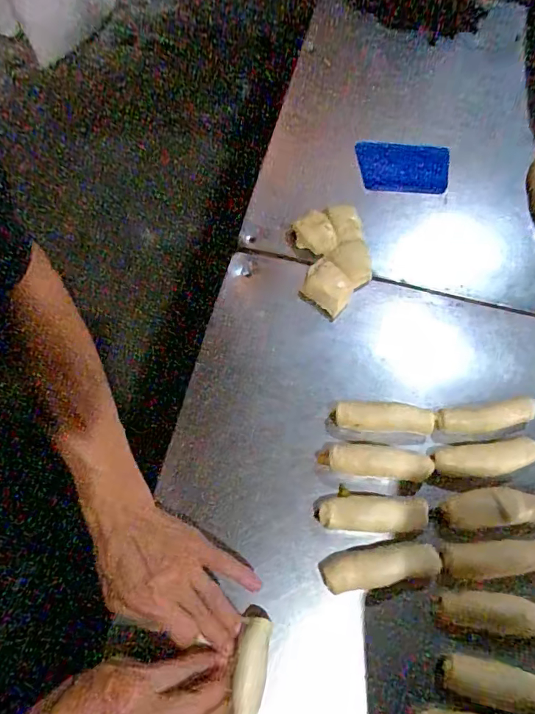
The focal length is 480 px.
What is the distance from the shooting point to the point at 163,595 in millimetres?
375

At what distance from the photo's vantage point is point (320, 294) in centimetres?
57.1

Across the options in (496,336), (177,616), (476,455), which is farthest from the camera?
(496,336)

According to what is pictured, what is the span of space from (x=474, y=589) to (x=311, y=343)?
0.301m

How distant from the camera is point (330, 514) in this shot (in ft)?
1.473

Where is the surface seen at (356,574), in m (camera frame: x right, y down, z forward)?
(0.082, 0.201, 0.425)

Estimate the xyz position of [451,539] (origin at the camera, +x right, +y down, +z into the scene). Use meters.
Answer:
(0.182, 0.180, 0.453)

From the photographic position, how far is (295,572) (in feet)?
1.480

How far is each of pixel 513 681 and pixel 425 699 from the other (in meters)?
0.079

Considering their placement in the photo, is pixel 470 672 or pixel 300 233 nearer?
pixel 470 672

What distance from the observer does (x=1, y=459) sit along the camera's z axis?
38.4cm

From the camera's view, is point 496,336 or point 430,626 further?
point 496,336

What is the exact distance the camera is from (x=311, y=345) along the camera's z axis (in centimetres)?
55.3

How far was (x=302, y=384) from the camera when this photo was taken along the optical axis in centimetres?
53.3

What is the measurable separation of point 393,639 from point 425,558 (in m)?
0.081

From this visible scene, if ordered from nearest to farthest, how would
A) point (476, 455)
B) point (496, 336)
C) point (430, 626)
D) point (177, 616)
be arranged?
1. point (177, 616)
2. point (430, 626)
3. point (476, 455)
4. point (496, 336)

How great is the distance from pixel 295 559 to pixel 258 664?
0.320 feet

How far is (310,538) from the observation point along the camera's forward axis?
0.464m

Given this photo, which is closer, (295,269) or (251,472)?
(251,472)

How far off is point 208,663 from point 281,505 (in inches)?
6.01

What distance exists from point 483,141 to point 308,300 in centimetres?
36.0

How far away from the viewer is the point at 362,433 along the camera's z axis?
505 mm

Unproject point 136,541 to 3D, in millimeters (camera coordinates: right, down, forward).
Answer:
(-107, 153, 391)
